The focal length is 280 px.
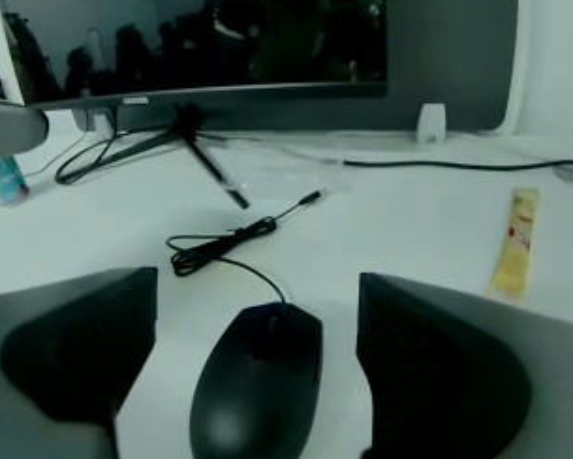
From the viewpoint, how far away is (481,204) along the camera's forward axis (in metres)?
0.277

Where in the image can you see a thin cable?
(226,245)

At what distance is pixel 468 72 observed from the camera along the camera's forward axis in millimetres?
305

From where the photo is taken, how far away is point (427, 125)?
1.176 feet

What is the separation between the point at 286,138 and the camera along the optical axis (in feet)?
1.391

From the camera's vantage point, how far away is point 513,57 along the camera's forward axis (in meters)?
0.276

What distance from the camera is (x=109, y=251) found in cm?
26.6

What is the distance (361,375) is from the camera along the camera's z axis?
0.178 metres

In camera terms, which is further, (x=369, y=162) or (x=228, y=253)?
(x=369, y=162)

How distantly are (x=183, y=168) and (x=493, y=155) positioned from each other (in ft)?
1.419

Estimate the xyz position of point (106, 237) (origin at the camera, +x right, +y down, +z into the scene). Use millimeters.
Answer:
(-193, 19, 281)

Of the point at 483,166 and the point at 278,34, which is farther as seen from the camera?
the point at 483,166

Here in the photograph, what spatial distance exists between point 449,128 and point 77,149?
2.194 ft

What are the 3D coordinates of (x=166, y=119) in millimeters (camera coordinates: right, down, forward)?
(-199, -173, 415)

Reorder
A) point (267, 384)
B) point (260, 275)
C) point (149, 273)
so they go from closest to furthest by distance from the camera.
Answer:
point (149, 273)
point (267, 384)
point (260, 275)

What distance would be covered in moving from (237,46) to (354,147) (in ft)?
0.708

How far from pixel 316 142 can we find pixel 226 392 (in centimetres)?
34.3

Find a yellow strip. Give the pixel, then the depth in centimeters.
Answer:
(513, 237), 23.1 centimeters

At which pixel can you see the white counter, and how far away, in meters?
[442,205], 0.283 meters

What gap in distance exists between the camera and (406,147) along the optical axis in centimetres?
37.5
